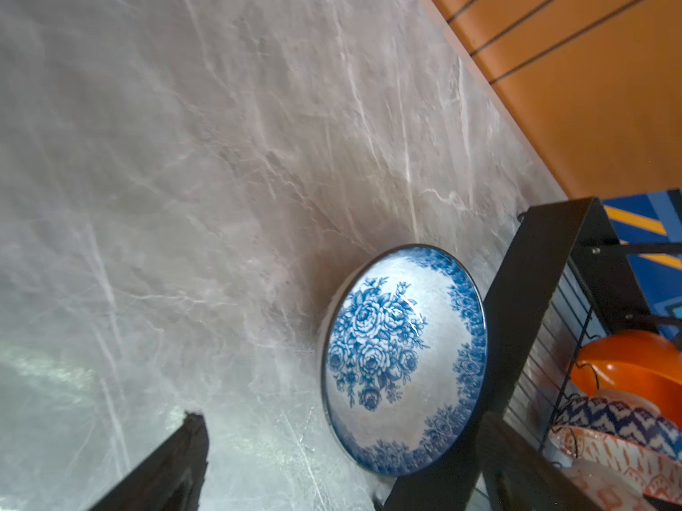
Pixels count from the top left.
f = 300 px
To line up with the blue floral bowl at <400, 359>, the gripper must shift right.
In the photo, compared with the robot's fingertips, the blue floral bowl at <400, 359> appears higher.
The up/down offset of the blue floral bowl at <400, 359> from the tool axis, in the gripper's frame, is 68 mm down.
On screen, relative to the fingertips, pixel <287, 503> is lower.
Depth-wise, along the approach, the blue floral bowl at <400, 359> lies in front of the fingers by 101 mm.
